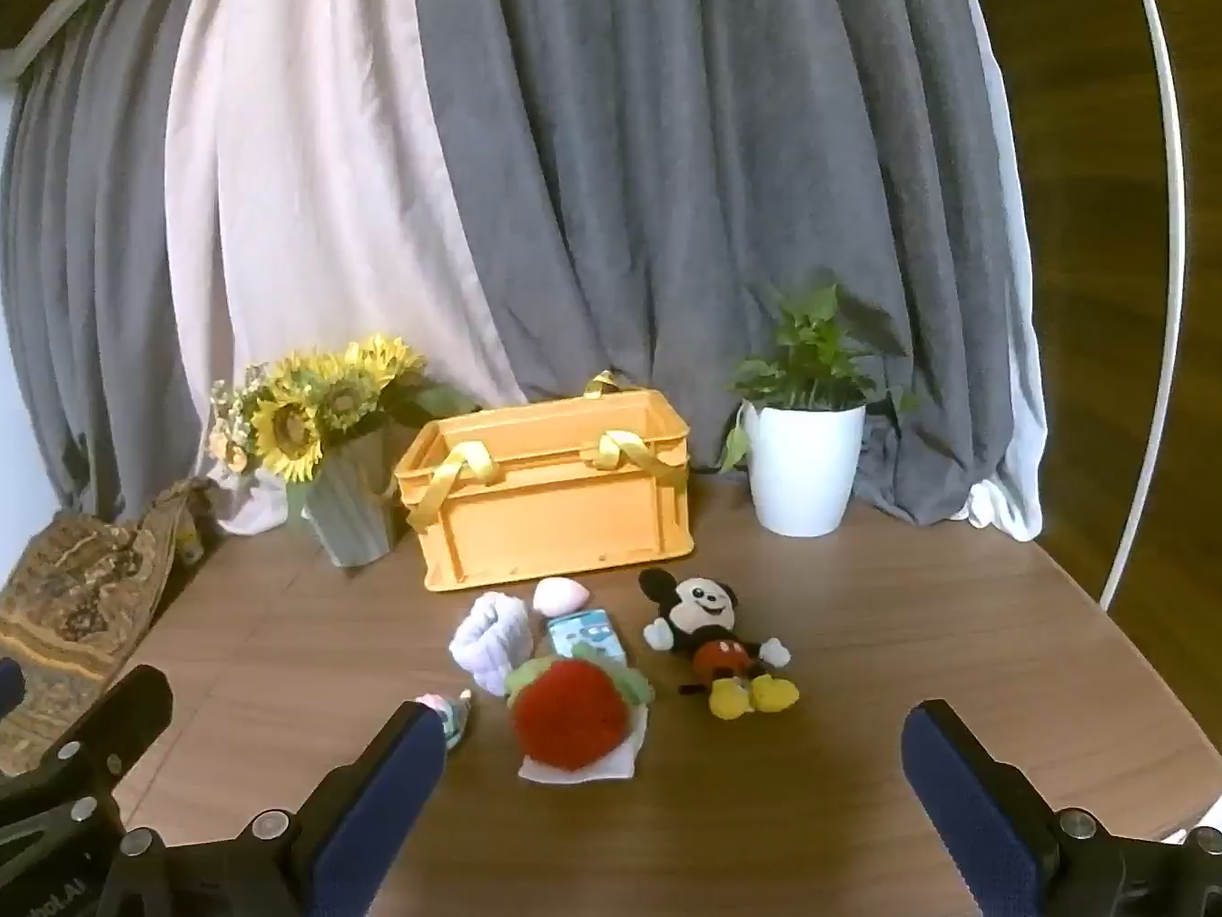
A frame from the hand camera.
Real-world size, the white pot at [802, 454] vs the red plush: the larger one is the white pot.
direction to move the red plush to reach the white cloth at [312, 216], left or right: left
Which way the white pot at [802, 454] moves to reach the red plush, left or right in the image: left.
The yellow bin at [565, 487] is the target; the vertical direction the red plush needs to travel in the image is up.
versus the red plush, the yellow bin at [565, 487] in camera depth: farther
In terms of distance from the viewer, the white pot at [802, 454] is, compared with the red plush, farther.
